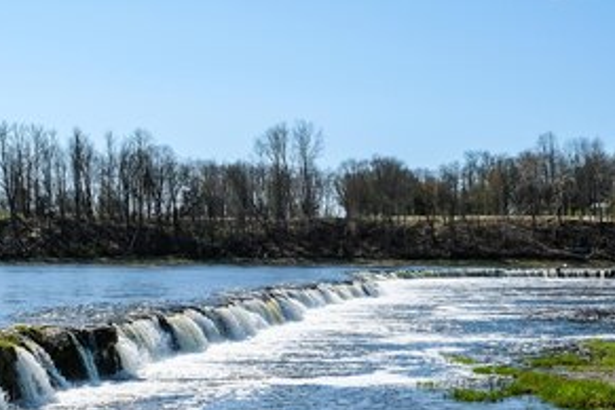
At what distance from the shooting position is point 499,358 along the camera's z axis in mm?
35970

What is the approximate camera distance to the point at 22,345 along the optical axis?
2852 cm

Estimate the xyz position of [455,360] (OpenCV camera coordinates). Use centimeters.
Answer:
(554, 584, 3508)

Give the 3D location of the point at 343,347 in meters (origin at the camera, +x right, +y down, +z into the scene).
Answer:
(1.55, 6.17, 40.21)

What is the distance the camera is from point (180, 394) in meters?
28.4

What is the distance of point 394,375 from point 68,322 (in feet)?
52.2

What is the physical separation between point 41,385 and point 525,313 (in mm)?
36325

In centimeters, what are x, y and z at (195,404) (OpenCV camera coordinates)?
(-320, 572, 2646)

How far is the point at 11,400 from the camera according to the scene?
2616cm

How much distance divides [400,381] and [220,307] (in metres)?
17.1

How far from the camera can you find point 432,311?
59081 millimetres

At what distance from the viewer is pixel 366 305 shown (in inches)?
2540

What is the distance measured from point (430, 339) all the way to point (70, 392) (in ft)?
63.7

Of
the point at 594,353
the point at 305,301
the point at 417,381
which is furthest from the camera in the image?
the point at 305,301

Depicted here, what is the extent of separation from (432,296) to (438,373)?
41.0 meters

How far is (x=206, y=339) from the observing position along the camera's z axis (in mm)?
40713

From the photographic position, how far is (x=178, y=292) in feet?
220

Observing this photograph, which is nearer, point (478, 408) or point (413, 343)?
point (478, 408)

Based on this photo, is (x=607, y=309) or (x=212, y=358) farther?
(x=607, y=309)

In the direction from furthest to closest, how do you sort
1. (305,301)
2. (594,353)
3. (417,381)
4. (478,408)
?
(305,301), (594,353), (417,381), (478,408)

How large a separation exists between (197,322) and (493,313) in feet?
75.7

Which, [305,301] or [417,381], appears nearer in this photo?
[417,381]

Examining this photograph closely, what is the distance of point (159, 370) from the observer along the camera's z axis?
33.5 meters
